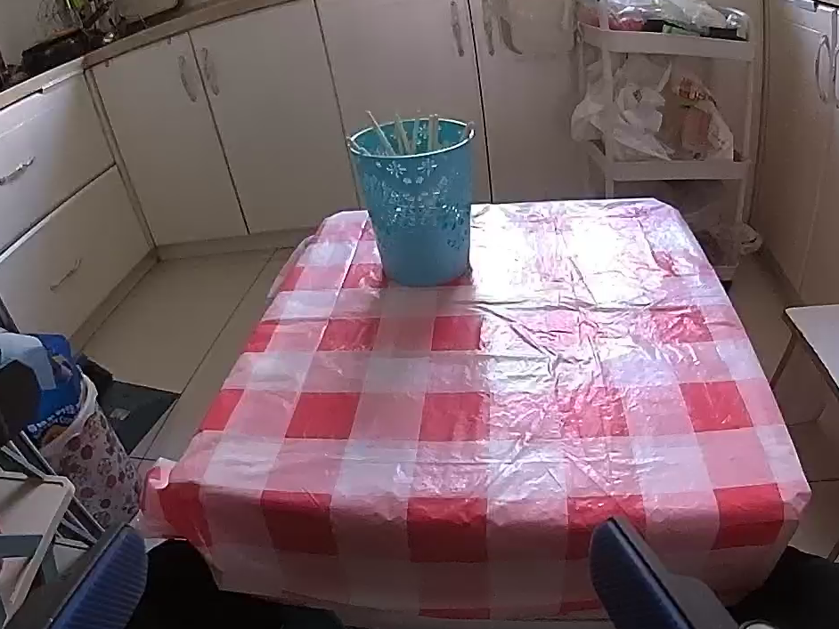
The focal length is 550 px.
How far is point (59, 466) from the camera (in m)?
0.81
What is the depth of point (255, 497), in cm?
40.5
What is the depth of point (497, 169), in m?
1.34
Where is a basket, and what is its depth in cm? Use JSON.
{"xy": [417, 198], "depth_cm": 52.0}
